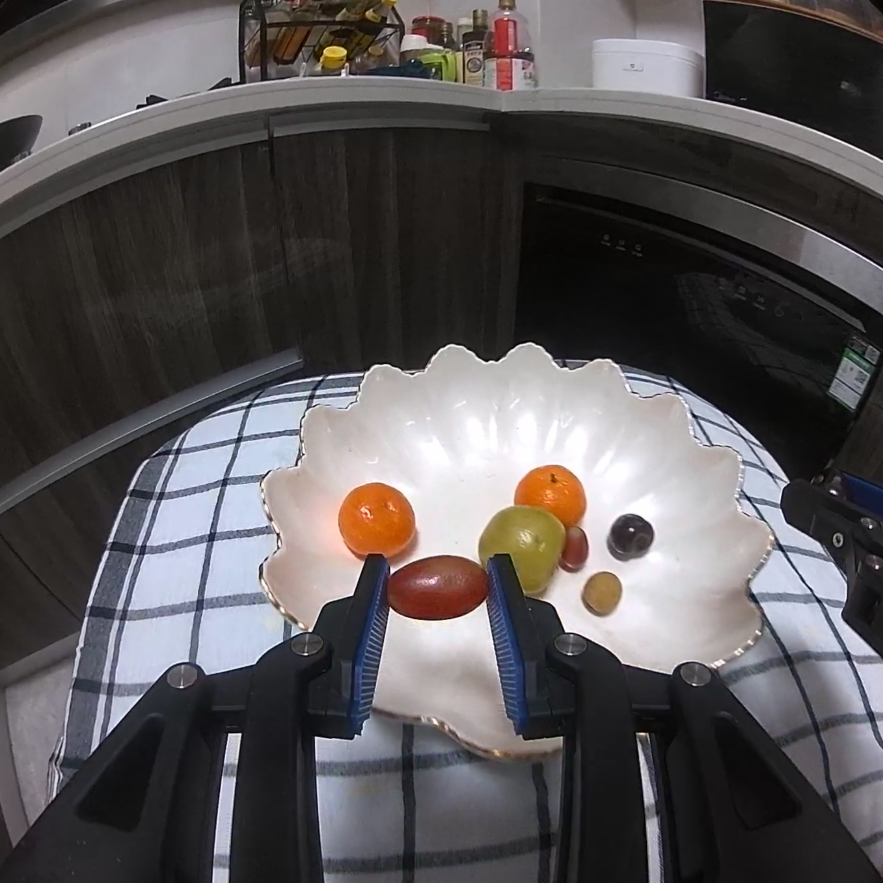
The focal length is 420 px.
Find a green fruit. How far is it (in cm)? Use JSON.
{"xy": [527, 532], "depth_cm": 20.8}
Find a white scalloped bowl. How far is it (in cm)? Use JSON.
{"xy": [451, 434], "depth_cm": 31.6}
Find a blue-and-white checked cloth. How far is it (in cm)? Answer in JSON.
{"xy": [409, 807], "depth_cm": 14.7}
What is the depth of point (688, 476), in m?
0.248
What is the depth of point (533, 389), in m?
0.319
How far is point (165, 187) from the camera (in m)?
0.337
